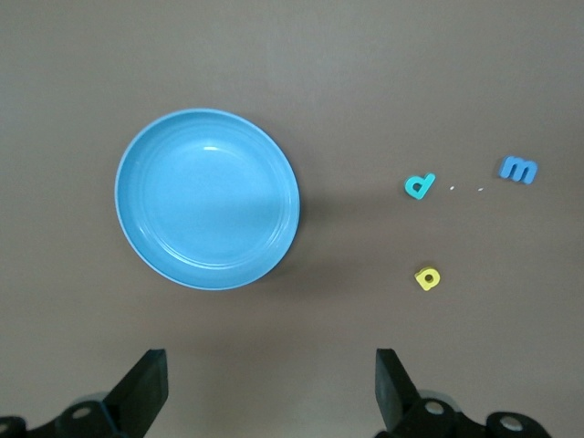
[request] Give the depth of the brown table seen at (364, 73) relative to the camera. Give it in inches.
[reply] 14.3 inches.
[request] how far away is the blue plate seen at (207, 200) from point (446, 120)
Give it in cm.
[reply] 27.3 centimeters.
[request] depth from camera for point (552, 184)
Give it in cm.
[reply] 39.2 centimeters.
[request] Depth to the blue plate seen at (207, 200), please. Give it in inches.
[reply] 15.5 inches.
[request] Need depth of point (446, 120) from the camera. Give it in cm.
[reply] 37.5 centimeters.
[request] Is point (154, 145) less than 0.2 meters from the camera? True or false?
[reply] False.
